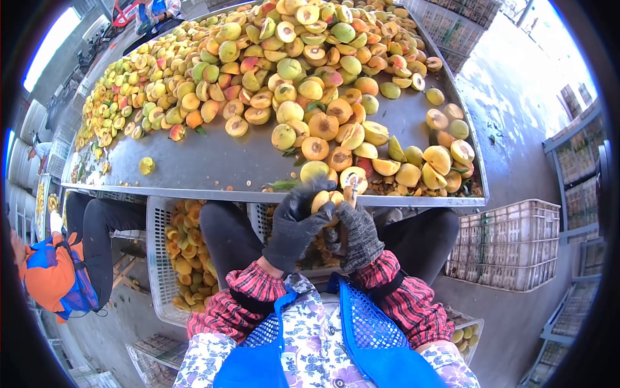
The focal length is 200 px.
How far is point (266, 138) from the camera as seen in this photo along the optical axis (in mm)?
501

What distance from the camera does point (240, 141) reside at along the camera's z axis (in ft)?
1.63

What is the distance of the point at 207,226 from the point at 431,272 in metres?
0.52

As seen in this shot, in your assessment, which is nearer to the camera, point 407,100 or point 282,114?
point 282,114

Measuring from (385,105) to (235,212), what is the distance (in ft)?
1.65

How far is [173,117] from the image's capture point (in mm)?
496

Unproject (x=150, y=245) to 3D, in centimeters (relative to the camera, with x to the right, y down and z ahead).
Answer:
(-62.2, 21.5, 57.2)

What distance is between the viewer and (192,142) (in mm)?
508

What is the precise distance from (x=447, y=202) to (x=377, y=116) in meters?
0.29

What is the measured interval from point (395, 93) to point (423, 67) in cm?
17.0

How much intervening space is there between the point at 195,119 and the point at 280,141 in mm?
300

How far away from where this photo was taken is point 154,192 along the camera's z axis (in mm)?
436

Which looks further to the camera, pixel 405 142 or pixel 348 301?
pixel 405 142

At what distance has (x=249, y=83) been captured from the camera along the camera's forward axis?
17.98 inches

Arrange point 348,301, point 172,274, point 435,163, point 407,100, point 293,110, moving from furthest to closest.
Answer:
1. point 172,274
2. point 407,100
3. point 293,110
4. point 435,163
5. point 348,301

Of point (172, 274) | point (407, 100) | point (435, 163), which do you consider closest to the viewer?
point (435, 163)

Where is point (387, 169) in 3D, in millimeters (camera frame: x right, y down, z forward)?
(167, -46, 403)

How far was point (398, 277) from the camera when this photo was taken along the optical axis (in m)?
0.28

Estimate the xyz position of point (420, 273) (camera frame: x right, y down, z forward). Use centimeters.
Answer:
(26.0, 19.5, 38.6)

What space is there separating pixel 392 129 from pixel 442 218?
0.26 meters

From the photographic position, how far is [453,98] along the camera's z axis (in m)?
0.48

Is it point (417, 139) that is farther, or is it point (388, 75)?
point (388, 75)

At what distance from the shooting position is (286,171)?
46.4 centimetres
